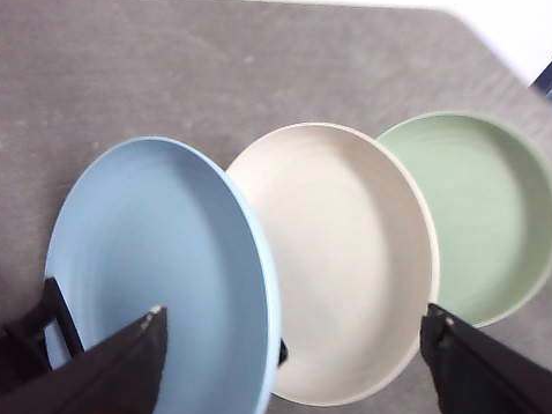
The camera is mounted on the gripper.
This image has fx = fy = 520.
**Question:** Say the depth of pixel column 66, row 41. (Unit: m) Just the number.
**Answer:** 0.578

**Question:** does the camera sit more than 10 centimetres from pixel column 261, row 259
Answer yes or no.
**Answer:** yes

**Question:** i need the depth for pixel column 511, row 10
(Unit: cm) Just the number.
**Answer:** 112.2

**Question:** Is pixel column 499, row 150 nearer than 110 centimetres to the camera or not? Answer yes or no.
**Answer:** yes

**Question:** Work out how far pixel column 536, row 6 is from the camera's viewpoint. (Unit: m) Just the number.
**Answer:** 1.156

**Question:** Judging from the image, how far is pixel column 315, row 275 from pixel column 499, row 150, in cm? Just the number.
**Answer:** 20.8

